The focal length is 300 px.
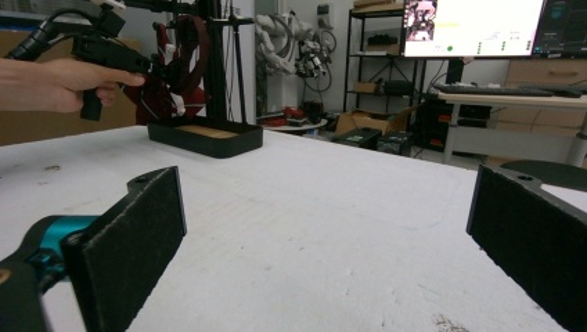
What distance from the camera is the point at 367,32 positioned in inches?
123.59

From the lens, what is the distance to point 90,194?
314mm

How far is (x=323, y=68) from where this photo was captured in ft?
10.286

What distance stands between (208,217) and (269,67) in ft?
9.452

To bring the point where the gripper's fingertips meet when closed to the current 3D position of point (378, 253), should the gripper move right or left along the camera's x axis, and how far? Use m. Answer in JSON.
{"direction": "right", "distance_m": 0.054}

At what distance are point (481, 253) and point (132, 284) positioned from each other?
0.786 ft

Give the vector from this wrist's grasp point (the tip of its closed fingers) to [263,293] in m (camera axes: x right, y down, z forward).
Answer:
(-0.027, 0.073, 0.072)

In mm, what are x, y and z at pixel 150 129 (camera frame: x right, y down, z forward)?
(-243, -61, 509)

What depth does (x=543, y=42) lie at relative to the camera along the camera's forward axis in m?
1.401

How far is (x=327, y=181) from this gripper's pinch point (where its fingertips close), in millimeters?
245

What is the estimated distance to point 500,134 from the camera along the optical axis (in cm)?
160.6

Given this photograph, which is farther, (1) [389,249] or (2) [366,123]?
(2) [366,123]

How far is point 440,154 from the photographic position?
2580 mm

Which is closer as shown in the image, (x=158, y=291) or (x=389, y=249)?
(x=158, y=291)

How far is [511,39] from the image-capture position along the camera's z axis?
141.1 centimetres

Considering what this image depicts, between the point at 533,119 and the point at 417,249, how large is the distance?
2.305m

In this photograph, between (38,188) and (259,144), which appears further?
(259,144)

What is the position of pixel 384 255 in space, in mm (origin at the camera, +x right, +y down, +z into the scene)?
(67, 67, 223)

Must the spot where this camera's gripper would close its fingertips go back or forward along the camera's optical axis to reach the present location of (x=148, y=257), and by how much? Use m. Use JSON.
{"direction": "back", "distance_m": 0.037}

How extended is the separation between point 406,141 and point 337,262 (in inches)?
66.77

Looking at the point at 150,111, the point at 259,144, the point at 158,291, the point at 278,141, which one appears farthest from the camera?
the point at 150,111

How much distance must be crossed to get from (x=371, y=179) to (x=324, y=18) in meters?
3.300

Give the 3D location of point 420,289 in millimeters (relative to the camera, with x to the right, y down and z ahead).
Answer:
(80, 79, 189)

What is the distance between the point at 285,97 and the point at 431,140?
149.6 centimetres

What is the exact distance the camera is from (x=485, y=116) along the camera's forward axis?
7.740 ft

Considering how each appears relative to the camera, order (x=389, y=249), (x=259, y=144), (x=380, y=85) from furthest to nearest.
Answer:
(x=380, y=85) > (x=259, y=144) > (x=389, y=249)

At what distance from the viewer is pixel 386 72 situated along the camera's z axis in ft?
10.341
